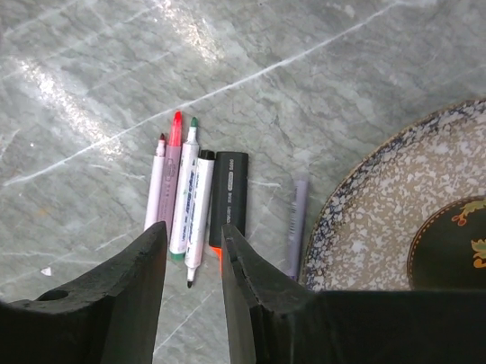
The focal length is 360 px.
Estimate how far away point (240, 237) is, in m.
0.12
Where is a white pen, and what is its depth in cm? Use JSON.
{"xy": [181, 223], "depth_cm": 27.3}
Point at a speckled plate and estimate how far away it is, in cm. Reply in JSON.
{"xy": [430, 166], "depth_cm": 25.3}
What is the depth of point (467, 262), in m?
0.20
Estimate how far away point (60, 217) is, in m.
0.29
